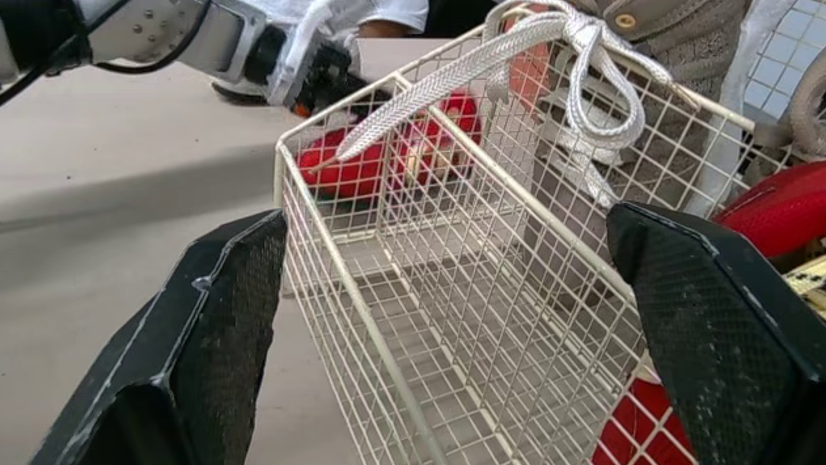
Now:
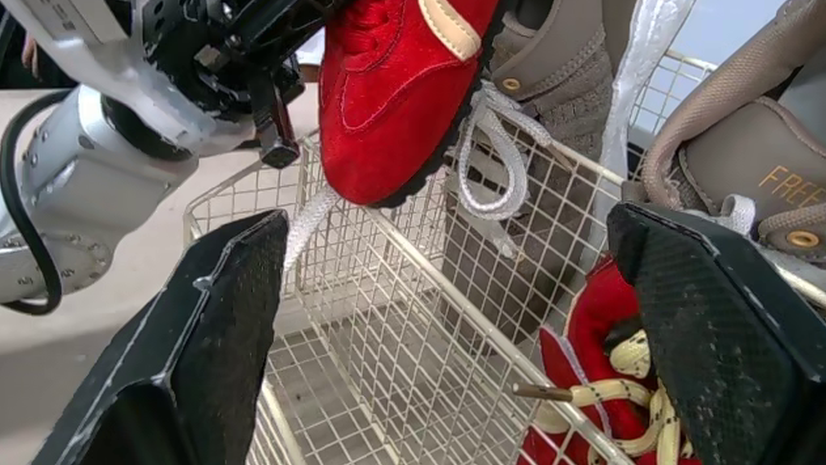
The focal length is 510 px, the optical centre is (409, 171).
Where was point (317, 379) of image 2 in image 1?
[402, 316]
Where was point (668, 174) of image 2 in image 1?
[817, 113]
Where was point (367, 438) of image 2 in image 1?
[448, 378]
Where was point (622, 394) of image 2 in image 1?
hidden
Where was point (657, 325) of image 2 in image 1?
on the gripper
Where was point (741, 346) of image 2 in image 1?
on the gripper
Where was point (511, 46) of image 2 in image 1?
out of view
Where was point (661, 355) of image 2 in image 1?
on the gripper
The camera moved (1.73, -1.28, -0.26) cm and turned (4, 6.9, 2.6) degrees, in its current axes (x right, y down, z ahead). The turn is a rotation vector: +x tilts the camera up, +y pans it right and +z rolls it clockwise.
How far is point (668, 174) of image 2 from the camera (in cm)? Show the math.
In image 1: (817, 113)
Lens distortion: too large to triangulate
Depth ~ 17.0 cm
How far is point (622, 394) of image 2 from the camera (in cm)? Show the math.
In image 1: hidden, so can't triangulate
Depth ~ 13.8 cm
